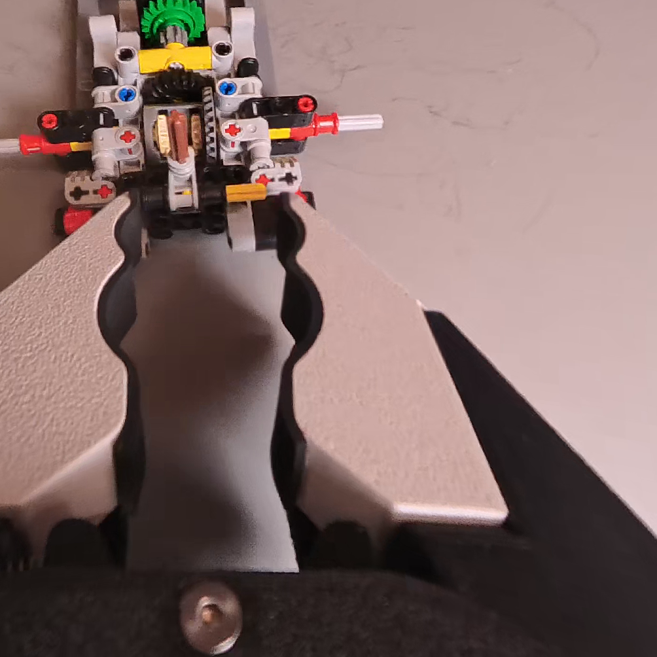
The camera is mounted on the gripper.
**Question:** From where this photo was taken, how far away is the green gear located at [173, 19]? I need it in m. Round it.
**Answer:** 0.15 m

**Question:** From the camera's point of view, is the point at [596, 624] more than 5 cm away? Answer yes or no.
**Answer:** yes

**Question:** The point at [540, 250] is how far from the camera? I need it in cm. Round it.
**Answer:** 20 cm

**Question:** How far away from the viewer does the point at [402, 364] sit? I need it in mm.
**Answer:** 88 mm

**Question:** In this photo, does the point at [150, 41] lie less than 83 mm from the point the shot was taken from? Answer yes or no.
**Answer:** no

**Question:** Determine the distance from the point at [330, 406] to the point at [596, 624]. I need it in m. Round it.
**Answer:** 0.03 m

